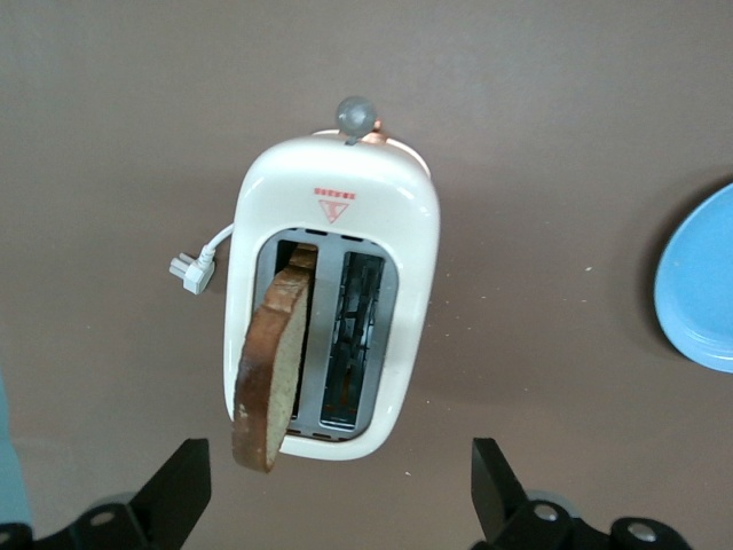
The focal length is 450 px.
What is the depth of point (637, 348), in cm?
45.5
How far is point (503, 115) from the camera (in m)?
0.390
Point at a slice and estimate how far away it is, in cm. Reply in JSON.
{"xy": [266, 386], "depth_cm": 21.9}
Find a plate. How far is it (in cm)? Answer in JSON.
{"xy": [693, 285], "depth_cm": 42.4}
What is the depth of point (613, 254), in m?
0.424
